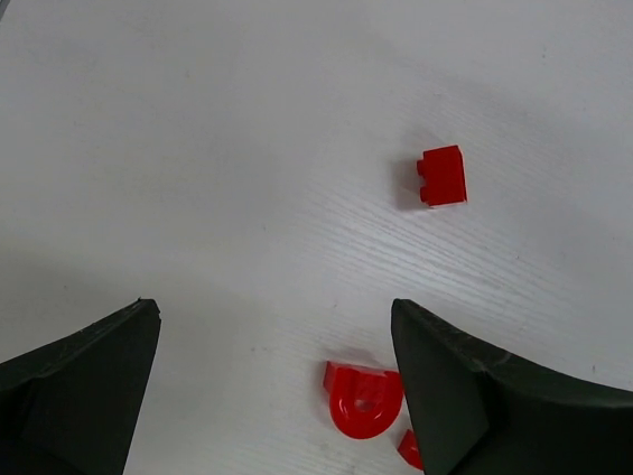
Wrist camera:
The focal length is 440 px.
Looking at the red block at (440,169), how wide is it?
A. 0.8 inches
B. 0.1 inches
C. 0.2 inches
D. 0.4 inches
A
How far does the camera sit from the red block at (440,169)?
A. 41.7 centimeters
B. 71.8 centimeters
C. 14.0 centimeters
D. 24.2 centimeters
D
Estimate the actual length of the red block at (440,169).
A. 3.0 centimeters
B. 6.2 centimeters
A
